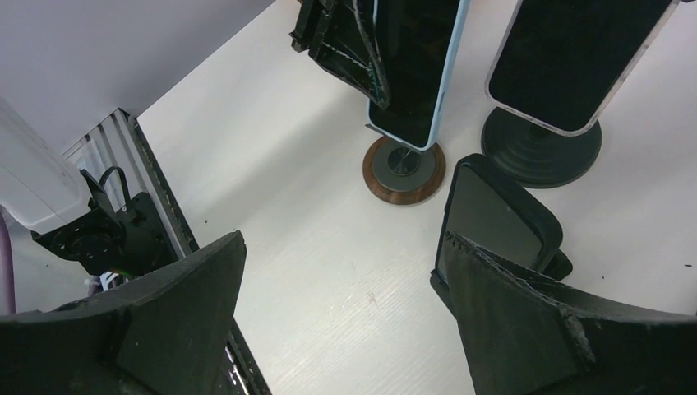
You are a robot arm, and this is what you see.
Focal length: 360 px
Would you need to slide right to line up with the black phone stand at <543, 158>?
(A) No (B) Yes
(B)
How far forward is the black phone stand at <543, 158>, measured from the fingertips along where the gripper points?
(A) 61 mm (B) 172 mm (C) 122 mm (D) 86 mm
(B)
